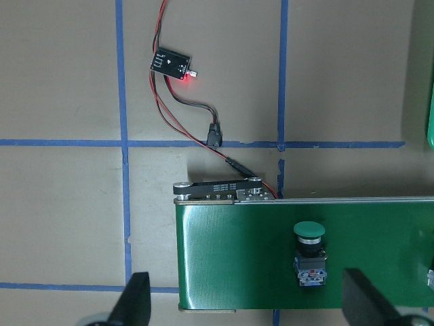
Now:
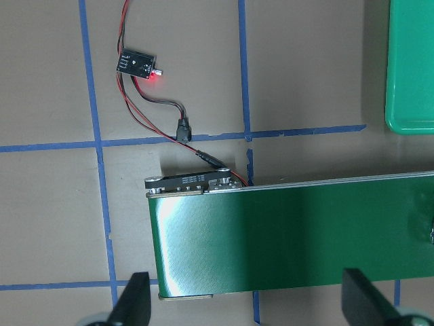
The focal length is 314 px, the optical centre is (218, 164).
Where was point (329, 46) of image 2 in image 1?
[372, 58]
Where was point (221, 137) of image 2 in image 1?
[253, 145]
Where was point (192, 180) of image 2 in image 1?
[223, 188]
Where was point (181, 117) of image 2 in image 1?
[213, 122]
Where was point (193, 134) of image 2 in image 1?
[224, 139]
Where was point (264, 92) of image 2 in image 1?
[301, 101]
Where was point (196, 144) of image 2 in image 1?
[227, 150]
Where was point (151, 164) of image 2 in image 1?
[178, 168]
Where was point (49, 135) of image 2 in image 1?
[74, 131]
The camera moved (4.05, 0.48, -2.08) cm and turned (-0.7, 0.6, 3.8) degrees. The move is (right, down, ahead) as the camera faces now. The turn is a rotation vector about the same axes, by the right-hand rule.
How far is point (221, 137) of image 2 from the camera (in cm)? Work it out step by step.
Match in image 1: (253, 145)
Lens distortion: small
With the camera's turn undone = (253, 145) rotated by (0.7, -0.6, -3.8) degrees = (248, 139)
Shift in x = 248 − 221 = 27 px
Pixels from centre = 248 − 218 = 30 px
Depth = (focal length × move right − pixels from centre × move ahead) ÷ shift = (314 × 4.05 − 30 × (-2.08)) ÷ 27 = (1271.7 − (-62.4)) ÷ 27 = 1334.1 ÷ 27 = 49.4 cm
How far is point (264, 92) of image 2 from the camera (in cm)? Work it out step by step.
Match in image 1: (301, 101)
Lens distortion: small
With the camera's turn undone = (301, 101) rotated by (0.7, -0.6, -3.8) degrees = (293, 92)
Shift in x = 293 − 264 = 29 px
Pixels from centre = 293 − 218 = 75 px
Depth = (focal length × move right − pixels from centre × move ahead) ÷ shift = (314 × 4.05 − 75 × (-2.08)) ÷ 29 = (1271.7 − (-156)) ÷ 29 = 1427.7 ÷ 29 = 49.2 cm
